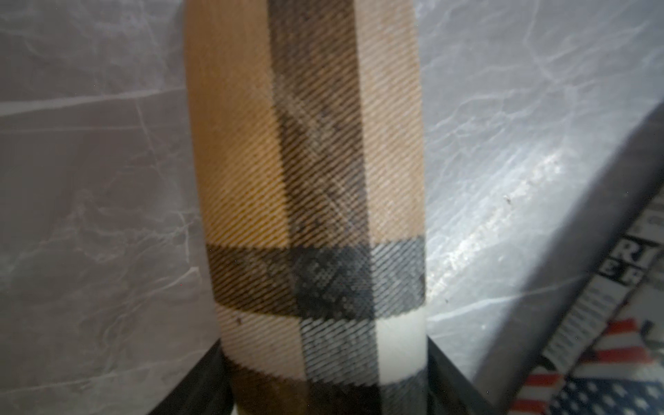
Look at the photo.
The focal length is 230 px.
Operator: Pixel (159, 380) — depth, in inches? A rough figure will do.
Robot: 4 inches.
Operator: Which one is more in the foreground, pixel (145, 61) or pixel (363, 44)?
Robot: Pixel (363, 44).
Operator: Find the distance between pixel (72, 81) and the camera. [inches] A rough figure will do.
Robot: 3 inches.
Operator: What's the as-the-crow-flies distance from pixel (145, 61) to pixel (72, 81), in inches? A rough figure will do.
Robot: 1 inch.
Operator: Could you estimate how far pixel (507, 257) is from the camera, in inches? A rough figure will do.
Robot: 3 inches.
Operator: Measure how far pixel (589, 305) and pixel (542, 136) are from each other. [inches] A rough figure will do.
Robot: 2 inches.
